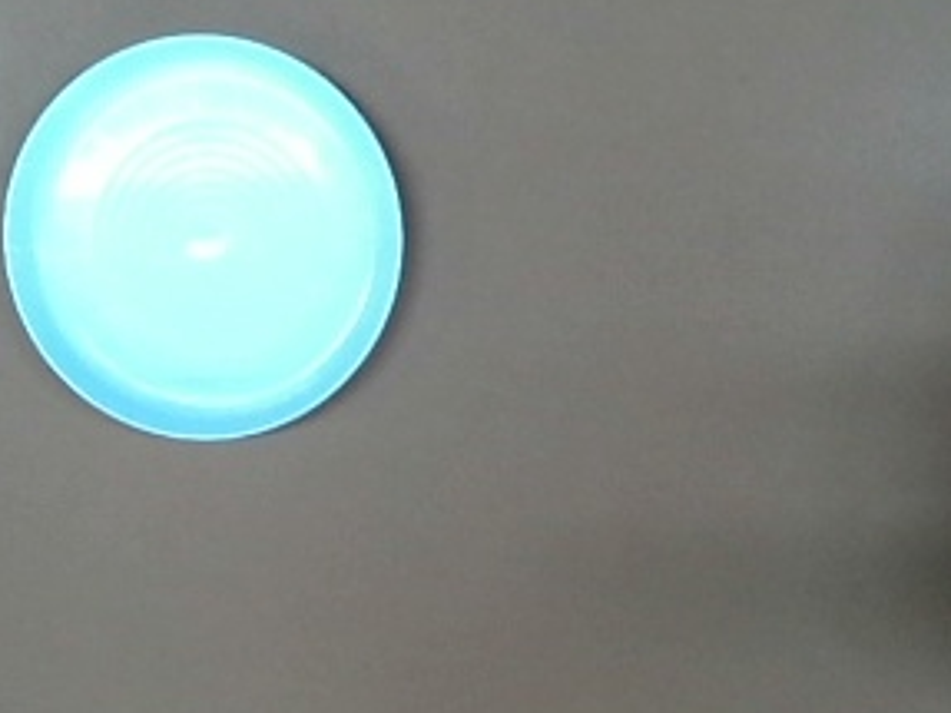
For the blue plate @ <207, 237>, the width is 188 millimeters.
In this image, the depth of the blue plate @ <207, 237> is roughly 602 millimeters.
